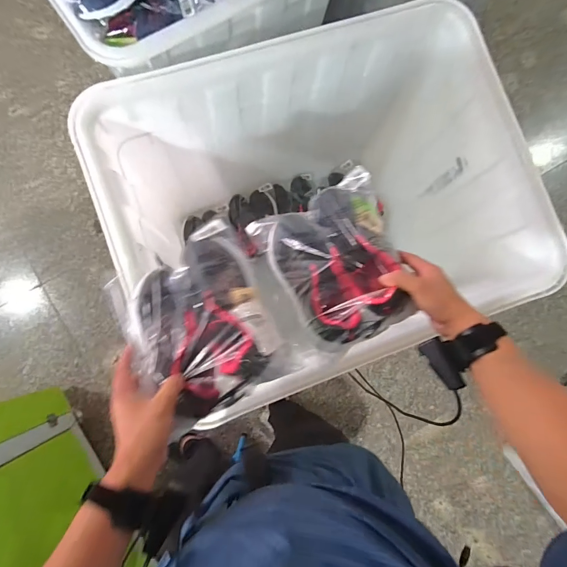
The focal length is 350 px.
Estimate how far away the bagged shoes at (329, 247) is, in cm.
58.5
